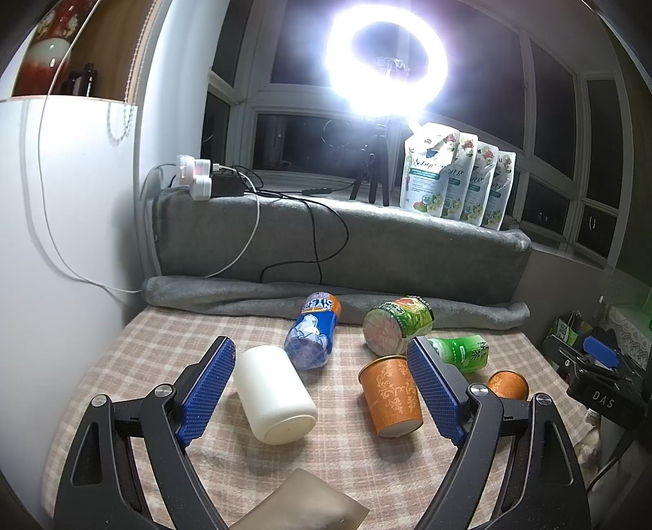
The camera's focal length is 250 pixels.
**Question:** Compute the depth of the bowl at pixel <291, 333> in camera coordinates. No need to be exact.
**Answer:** I can't tell, because I don't see any bowl.

**Question:** How far is pixel <277, 213> from where the picture was taken? No need to be exact.
**Answer:** 408 mm

